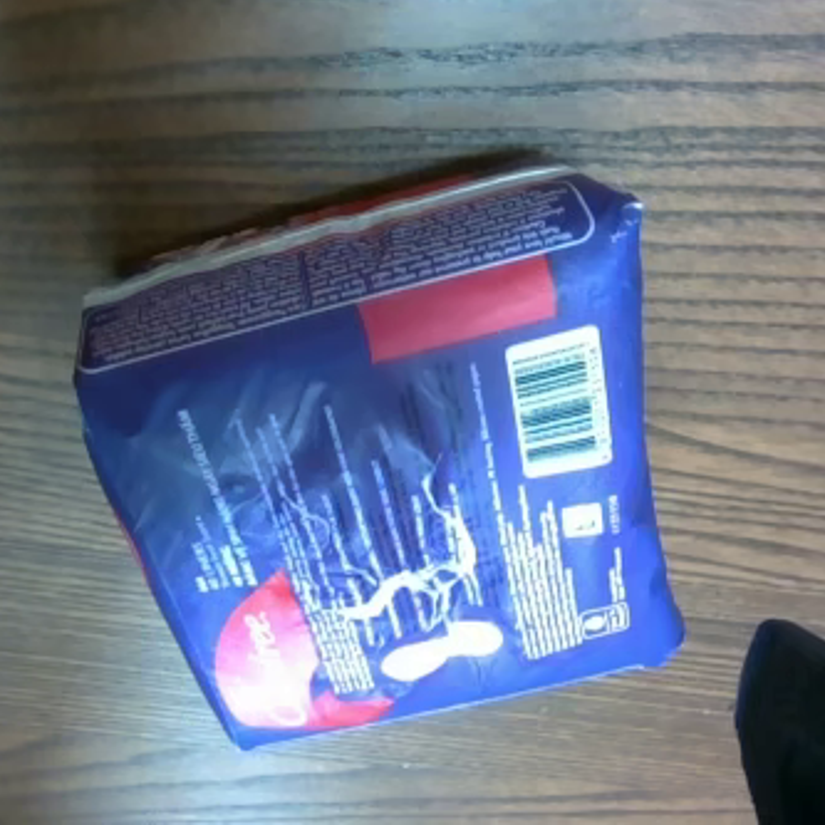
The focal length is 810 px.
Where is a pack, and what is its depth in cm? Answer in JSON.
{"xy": [357, 377], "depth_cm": 16.0}
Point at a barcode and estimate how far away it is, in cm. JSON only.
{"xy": [556, 362], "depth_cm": 16.0}
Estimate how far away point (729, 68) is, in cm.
18.8
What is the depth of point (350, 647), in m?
0.20
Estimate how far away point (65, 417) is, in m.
0.23
